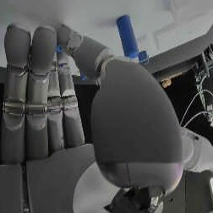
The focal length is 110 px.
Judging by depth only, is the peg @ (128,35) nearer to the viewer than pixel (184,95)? Yep
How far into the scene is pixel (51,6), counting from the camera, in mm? 74mm
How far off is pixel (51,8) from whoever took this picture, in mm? 75mm
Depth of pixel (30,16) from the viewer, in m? 0.073m
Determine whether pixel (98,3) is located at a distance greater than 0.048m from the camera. Yep
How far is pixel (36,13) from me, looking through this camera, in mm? 74mm
